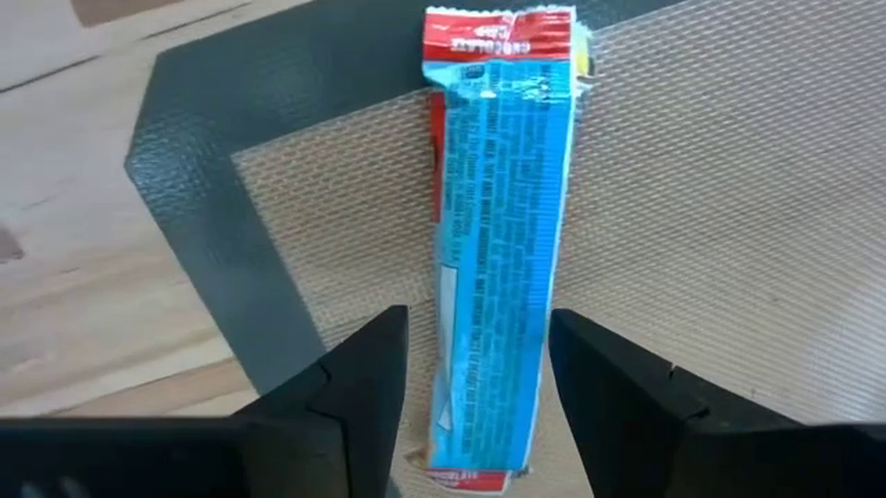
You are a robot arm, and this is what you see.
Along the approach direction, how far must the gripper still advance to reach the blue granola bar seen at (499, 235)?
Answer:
Around 0.6 cm.
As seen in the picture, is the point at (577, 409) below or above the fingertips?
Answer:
Below.
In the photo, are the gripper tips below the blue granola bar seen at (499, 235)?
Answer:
Yes.
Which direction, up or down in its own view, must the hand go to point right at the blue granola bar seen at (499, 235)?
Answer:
Up.
